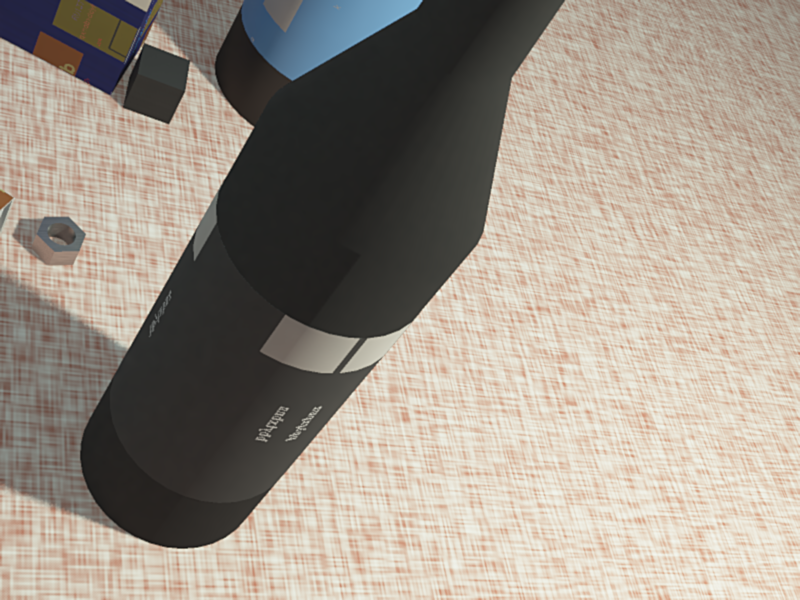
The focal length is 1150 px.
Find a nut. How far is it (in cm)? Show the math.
Pixel: (62, 232)
Endpoints: (48, 265), (68, 217)
Span in the image = √((68 − 48)² + (265 − 217)²) = 52 px
Physical span ≈ 2.4 cm
Distance from the camera = focal length × physical span / span in the image = 1150 × 2.4 / 52 = 53.1 cm
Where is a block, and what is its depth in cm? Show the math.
Pixel: (156, 84)
Endpoints: (145, 115), (169, 52)
Span in the image = √((169 − 145)² + (115 − 52)²) = 67 px
Physical span ≈ 3.4 cm
Distance from the camera = focal length × physical span / span in the image = 1150 × 3.4 / 67 = 58.4 cm
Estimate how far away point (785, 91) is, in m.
0.970
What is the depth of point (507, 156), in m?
0.717
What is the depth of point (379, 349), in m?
0.367
